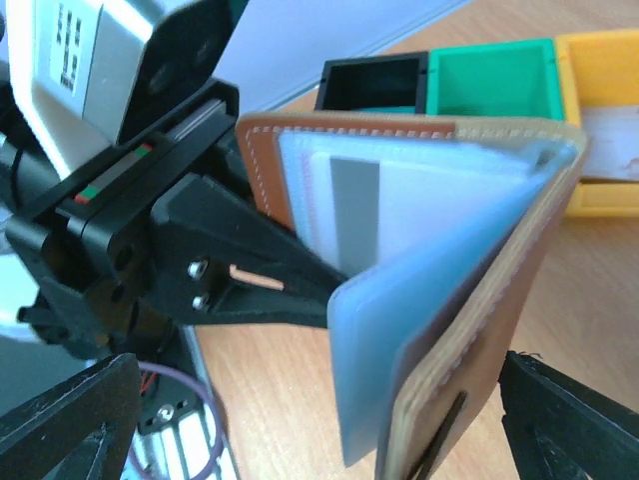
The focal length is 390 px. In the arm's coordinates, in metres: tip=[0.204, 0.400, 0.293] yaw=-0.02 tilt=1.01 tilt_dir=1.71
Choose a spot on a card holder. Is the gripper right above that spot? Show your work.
Card holder: at (451, 359)
Where the gripper would land: (399, 444)
Error right in the picture ≈ 0.029 m
Error up in the picture ≈ -0.005 m (measured parallel to the ground, though from here the point appears above the landing spot)
Picture right, in the arm's axes = (cos(yaw), sin(yaw)) = (cos(-0.02), sin(-0.02)) = (1.000, -0.020)
Picture up, in the arm's axes = (-sin(yaw), cos(yaw)) = (0.020, 1.000)
Move = error right × picture right + error up × picture up = 0.029 × (1.000, -0.020) + (-0.005) × (0.020, 1.000) = (0.029, -0.006) m
New position = tip + move = (0.204, 0.400) + (0.029, -0.006) = (0.233, 0.394) m
Length of the move = √(0.029² + (-0.006)²) = 0.030 m
Lined up (within 0.02 m)? 0.030 ≥ 0.02, so no
